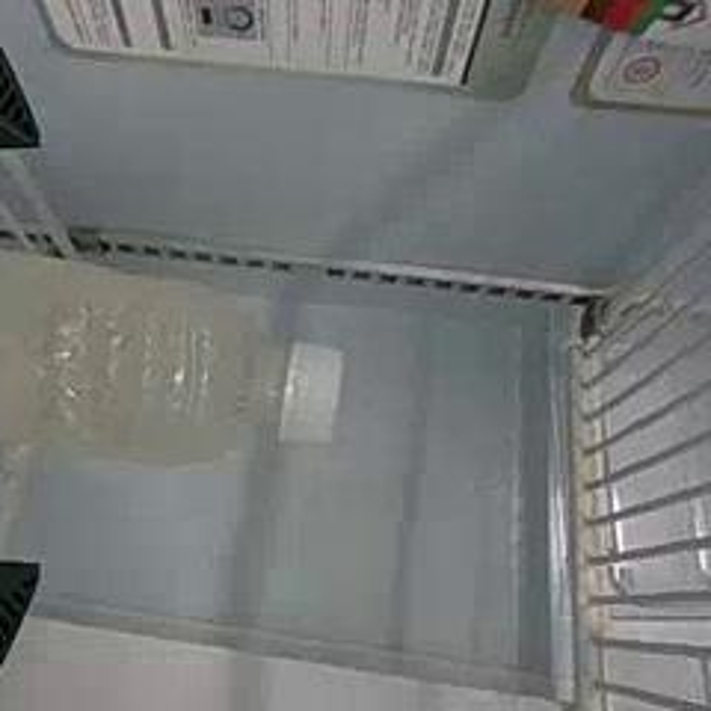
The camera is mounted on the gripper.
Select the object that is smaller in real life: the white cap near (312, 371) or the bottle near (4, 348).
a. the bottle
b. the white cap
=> b
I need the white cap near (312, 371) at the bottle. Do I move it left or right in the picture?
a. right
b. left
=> b
